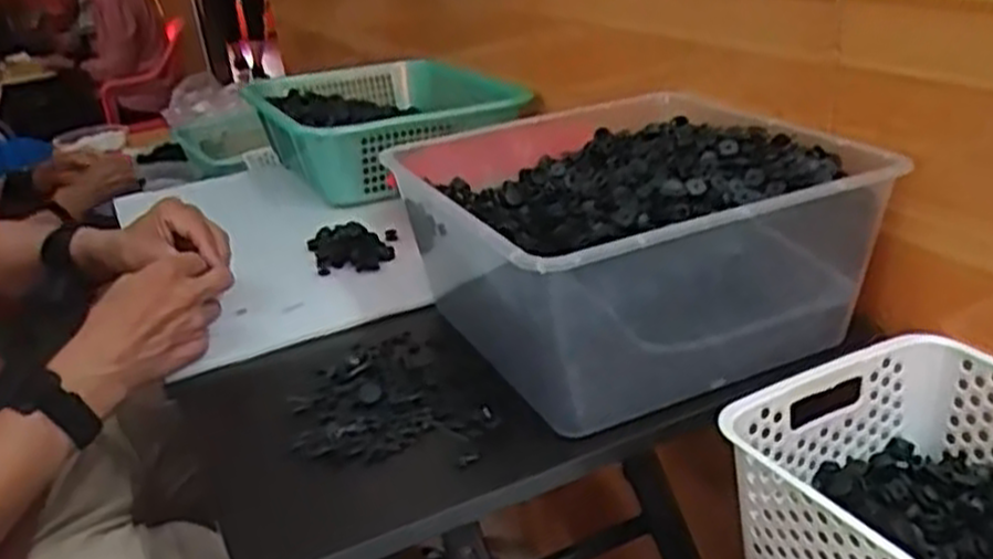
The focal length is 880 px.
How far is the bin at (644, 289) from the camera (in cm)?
70.5
